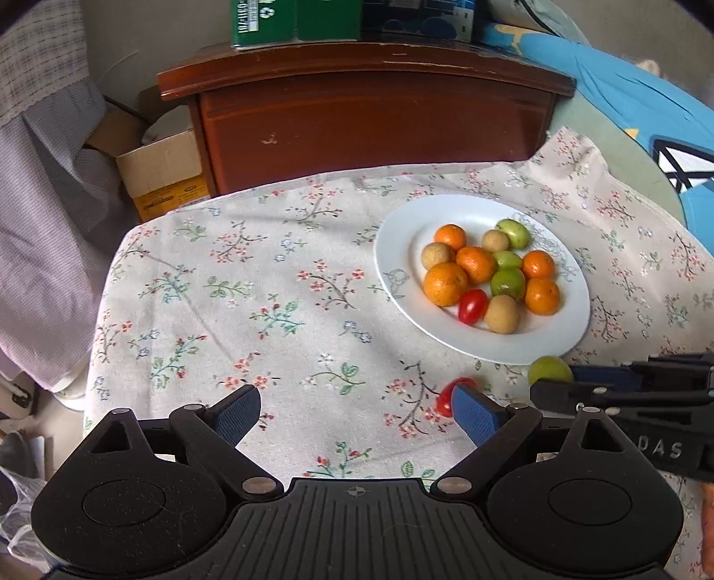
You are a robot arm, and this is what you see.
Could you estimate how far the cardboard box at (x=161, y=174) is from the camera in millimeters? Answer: 380
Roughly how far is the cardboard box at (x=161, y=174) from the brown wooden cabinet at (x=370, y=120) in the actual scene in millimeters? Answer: 296
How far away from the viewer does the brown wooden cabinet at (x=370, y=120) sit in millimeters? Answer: 310
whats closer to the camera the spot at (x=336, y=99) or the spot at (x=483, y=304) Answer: spot at (x=483, y=304)
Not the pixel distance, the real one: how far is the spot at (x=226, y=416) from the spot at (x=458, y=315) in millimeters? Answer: 180
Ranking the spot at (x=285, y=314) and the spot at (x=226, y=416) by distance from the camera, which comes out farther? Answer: spot at (x=285, y=314)
